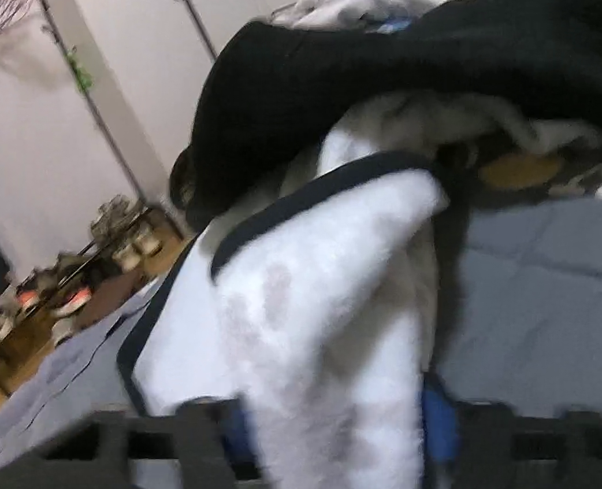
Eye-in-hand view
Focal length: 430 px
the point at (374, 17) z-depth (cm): 70
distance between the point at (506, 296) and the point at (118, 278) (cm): 154
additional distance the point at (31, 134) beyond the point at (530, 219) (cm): 135
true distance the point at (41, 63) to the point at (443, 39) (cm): 192
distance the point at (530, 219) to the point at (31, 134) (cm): 194
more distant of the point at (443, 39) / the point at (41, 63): point at (41, 63)
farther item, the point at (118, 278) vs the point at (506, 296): point at (118, 278)
